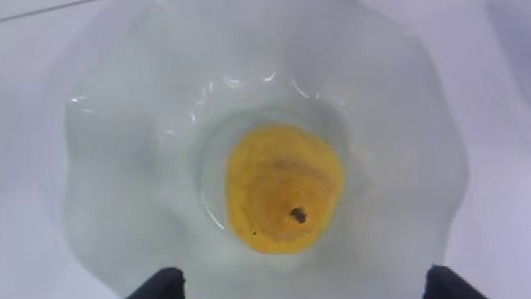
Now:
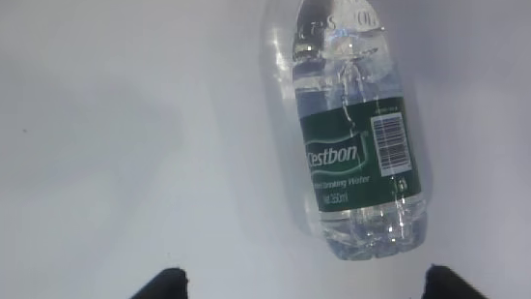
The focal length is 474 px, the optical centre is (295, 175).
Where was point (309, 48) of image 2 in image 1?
out of view
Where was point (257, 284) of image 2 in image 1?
out of view
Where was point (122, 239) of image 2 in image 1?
out of view
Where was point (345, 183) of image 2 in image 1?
out of view
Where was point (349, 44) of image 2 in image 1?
out of view
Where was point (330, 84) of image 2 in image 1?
out of view
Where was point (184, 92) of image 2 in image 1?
out of view
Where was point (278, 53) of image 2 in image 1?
out of view
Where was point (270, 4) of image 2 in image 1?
out of view
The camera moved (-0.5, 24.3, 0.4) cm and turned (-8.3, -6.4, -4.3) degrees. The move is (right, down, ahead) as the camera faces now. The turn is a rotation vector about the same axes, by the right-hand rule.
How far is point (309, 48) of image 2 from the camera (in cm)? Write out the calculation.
In image 1: out of view, so can't triangulate
Depth by eye ≈ 27.0 cm
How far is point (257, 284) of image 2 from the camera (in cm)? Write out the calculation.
In image 1: out of view, so can't triangulate
Depth by eye ≈ 31.5 cm
